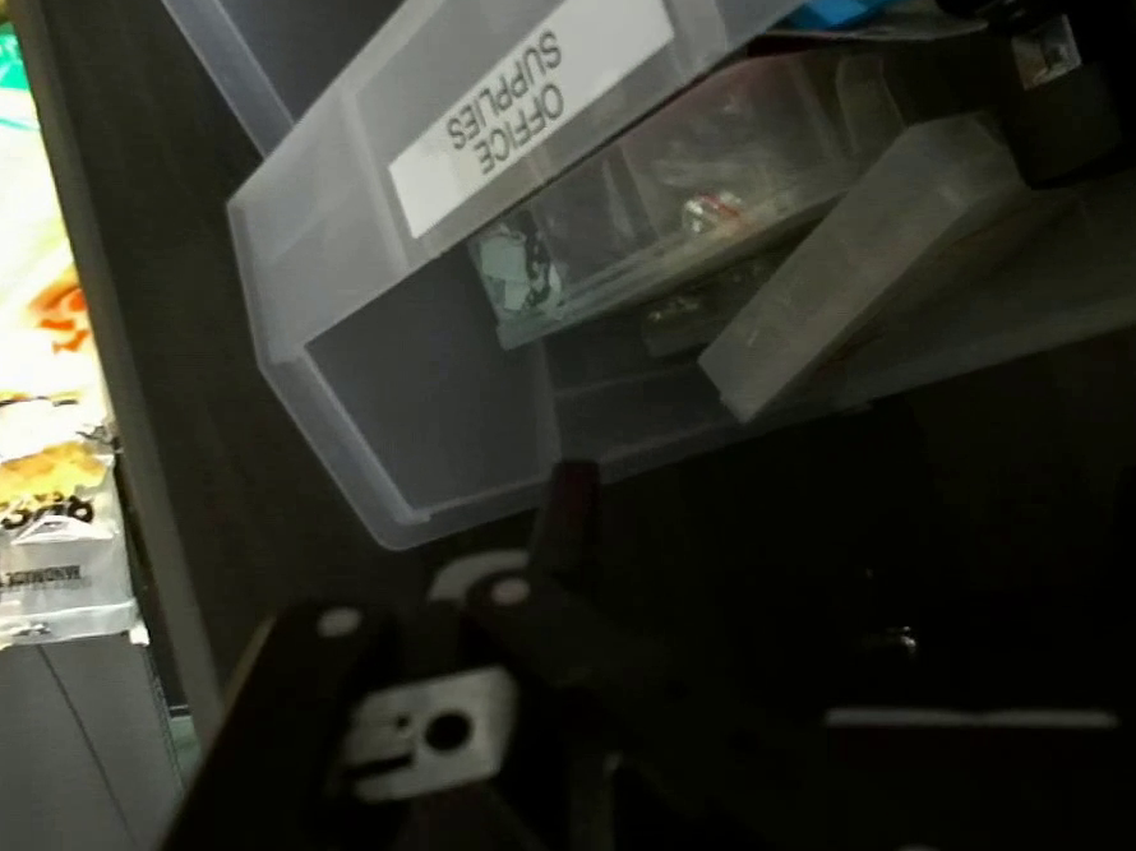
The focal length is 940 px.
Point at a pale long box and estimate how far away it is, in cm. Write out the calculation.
Location: (862, 271)
Edge pixels: (717, 389), (1008, 150)
Apparent span = sqrt((1008 - 717)^2 + (389 - 150)^2) = 377 px
Actual span ≈ 9.9 cm
Distance = focal length * actual span / apparent span = 940 * 9.9 / 377 = 24.7 cm
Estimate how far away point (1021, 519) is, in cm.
45.1
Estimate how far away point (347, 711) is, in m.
0.092
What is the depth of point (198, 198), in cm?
27.8
